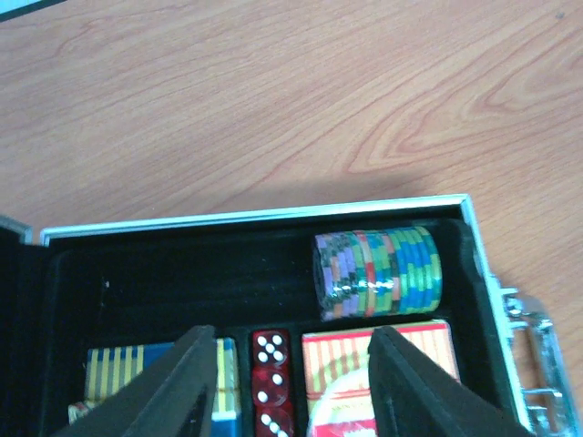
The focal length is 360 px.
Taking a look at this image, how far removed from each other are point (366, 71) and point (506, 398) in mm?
193

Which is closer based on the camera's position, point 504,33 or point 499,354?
point 499,354

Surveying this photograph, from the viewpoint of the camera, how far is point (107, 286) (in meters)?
0.185

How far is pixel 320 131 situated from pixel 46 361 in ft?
0.581

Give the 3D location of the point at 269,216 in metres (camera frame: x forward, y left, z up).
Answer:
(0.167, 0.009, 0.002)

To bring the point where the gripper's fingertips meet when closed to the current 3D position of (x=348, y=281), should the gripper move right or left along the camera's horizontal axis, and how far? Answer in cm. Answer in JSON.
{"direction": "right", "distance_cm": 2.3}

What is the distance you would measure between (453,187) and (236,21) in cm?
17.9

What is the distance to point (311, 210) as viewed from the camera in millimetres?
168

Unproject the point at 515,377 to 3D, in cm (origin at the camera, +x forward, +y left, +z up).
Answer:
(14.7, -9.5, -6.6)

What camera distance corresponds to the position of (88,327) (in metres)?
0.166

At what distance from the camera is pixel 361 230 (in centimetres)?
16.6

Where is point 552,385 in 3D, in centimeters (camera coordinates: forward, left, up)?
(16.9, -12.7, -8.0)

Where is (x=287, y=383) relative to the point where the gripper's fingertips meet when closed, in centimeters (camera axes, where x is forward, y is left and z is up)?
(6.0, 0.2, -3.7)

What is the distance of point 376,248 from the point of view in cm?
15.3

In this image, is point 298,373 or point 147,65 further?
point 147,65

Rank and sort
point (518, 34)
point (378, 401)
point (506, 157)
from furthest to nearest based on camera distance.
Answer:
point (518, 34) → point (506, 157) → point (378, 401)

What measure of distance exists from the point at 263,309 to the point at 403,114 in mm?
145

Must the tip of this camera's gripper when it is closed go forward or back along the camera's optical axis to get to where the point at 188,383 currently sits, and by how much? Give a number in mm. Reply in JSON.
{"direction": "back", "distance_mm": 25}

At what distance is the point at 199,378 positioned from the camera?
7.8cm

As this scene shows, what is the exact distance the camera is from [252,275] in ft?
0.609

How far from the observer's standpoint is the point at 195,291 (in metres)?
0.184

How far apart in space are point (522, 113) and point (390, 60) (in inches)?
3.50

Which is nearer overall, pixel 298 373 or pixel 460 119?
pixel 298 373

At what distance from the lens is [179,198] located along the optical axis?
0.205 metres

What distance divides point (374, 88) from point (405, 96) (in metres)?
0.020

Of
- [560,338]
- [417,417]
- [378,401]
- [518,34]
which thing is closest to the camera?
[417,417]

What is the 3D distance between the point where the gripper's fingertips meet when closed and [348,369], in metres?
0.065
